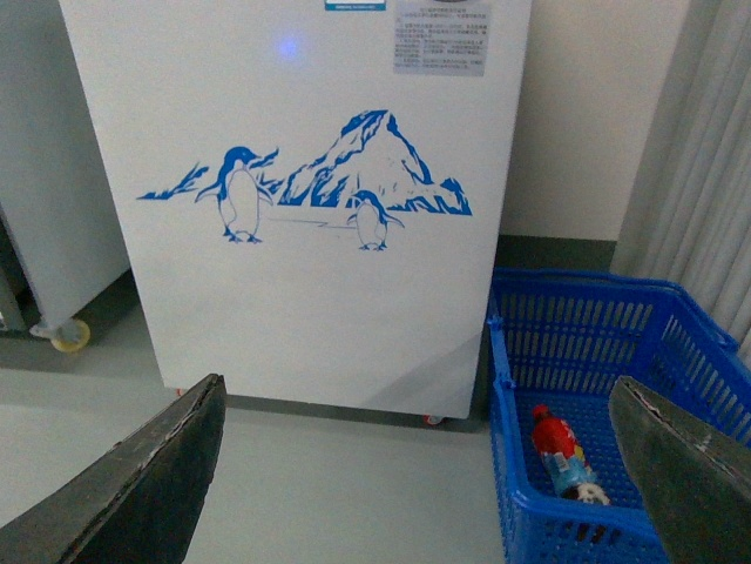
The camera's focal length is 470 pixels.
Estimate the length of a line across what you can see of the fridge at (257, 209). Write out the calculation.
Real size ≈ 52.8 cm
Endpoints: (116, 209), (500, 209)
Size in the image = 500 - 116 = 384 px
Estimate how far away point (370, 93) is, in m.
0.54
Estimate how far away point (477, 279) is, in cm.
65.1
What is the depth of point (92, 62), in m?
0.56
